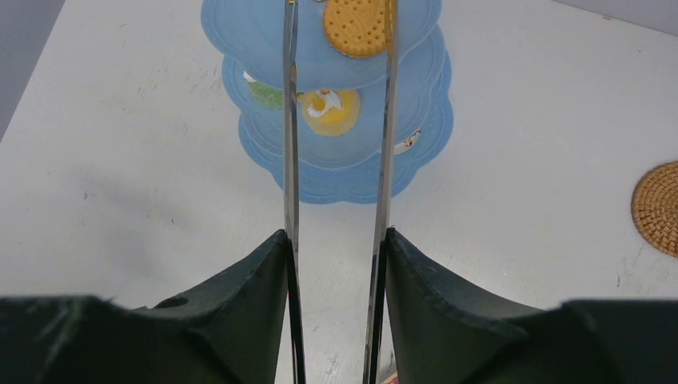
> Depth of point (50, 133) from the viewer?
It's about 48.1 cm away.
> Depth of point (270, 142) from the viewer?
It's about 32.1 cm away.
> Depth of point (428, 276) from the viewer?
It's about 9.3 cm away.
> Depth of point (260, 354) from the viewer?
It's about 8.8 cm away.
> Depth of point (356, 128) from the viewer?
It's about 31.6 cm away.
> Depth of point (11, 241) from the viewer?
It's about 47.2 cm away.
